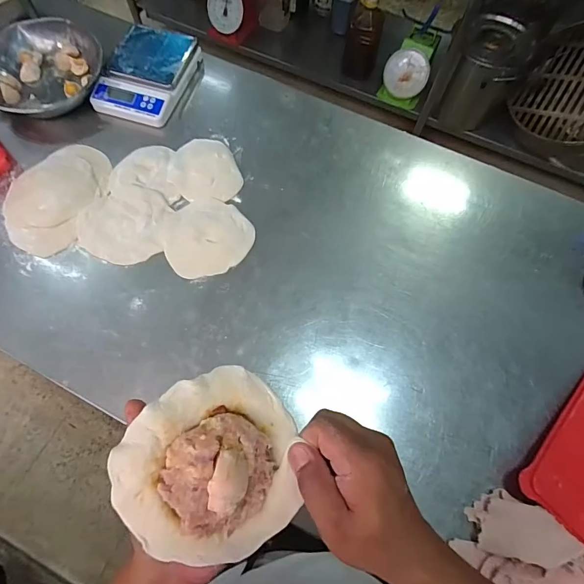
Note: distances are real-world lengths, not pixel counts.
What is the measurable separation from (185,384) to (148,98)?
666 millimetres

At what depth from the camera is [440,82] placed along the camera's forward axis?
1538 millimetres

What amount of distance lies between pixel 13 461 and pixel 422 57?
2.236 metres

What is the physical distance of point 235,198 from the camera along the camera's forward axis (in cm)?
68.3

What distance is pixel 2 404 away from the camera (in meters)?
1.391

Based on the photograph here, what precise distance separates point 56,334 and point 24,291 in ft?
0.332

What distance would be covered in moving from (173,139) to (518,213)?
2.180 ft

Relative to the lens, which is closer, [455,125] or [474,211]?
[474,211]

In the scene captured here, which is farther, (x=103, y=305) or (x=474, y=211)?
(x=474, y=211)

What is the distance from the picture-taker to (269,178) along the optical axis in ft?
2.317

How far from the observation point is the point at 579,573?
453 millimetres

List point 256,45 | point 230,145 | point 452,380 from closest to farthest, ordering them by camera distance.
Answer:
point 452,380, point 230,145, point 256,45

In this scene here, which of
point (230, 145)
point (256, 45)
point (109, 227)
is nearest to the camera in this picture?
point (109, 227)

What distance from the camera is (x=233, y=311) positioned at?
608 millimetres

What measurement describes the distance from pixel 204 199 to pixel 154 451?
0.501 m

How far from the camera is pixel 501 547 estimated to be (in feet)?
1.564

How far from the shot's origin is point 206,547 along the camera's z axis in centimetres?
27.2

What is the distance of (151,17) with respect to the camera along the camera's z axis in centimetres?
191.4

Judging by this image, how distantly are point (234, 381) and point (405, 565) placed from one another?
17.7cm

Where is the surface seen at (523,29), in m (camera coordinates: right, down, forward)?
(0.886, -1.006, 1.434)

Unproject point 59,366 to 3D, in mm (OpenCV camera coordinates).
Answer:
(-358, 114, 575)

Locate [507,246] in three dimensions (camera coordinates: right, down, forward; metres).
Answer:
(0.378, -0.080, 0.655)
